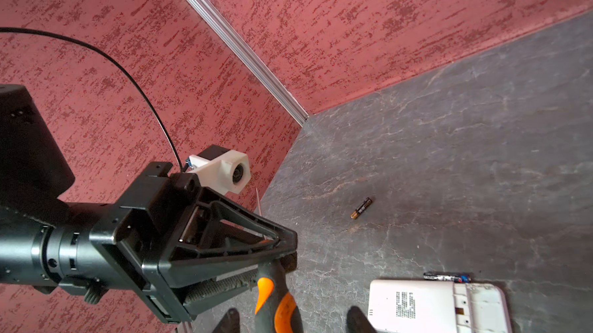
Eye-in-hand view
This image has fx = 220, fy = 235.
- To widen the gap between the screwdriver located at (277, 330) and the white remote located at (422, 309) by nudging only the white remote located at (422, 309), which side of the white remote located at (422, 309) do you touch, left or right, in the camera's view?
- Left.
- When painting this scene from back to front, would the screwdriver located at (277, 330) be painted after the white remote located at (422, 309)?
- Yes.
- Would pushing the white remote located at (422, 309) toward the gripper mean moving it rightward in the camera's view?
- No.
